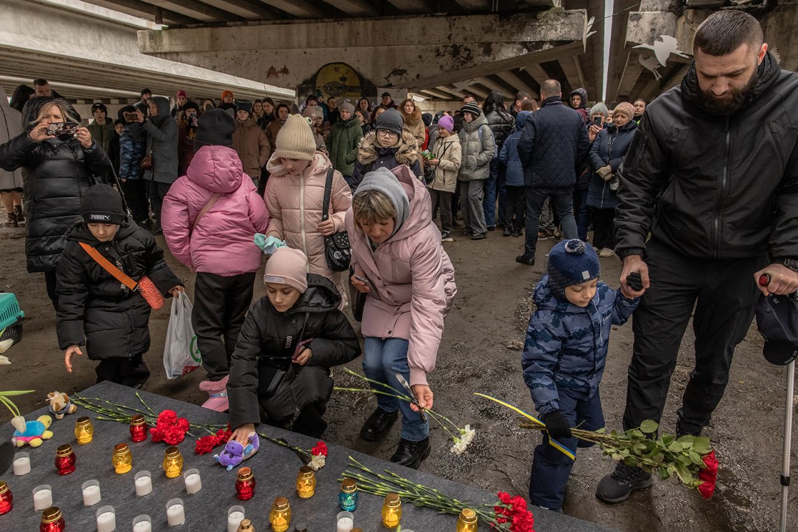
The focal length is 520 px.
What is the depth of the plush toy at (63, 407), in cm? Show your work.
Edge pixels: (50, 392), (62, 418)
Real size ≈ 14.9 cm
Size in the image = √((62 − 50)² + (418 − 392)²) = 29 px
Distance = focal length × real size / size in the image = 520 × 14.9 / 29 = 267.2 cm
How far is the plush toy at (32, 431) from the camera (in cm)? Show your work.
Edge pixels: (12, 434), (53, 434)
Real size ≈ 19.2 cm
Size in the image = 53 − 12 = 41 px
Distance = focal length × real size / size in the image = 520 × 19.2 / 41 = 243.5 cm
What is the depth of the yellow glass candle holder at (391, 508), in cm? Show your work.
Edge pixels: (392, 492), (391, 529)
Real size ≈ 13.5 cm
Size in the image = √((392 − 391)² + (529 − 492)²) = 37 px
Distance = focal length × real size / size in the image = 520 × 13.5 / 37 = 189.7 cm
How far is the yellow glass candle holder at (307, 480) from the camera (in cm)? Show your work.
Edge pixels: (305, 465), (305, 499)
Real size ≈ 13.7 cm
Size in the image = 499 − 465 = 34 px
Distance = focal length × real size / size in the image = 520 × 13.7 / 34 = 209.5 cm
